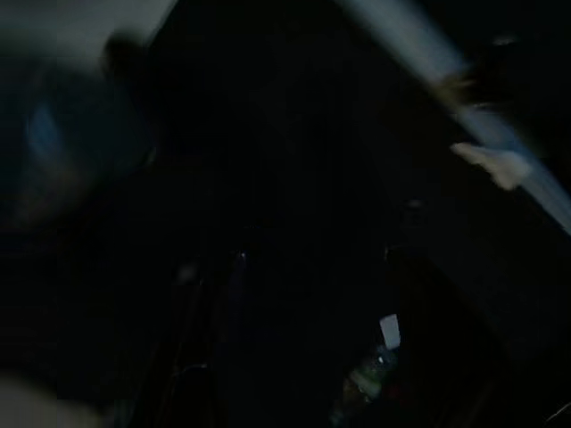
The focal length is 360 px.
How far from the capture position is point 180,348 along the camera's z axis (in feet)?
0.238

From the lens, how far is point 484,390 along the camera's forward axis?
2.63 inches

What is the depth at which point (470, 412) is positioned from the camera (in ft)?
0.211

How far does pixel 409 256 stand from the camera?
10.2 centimetres

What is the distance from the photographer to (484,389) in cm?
6.7

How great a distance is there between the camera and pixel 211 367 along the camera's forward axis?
7.4cm
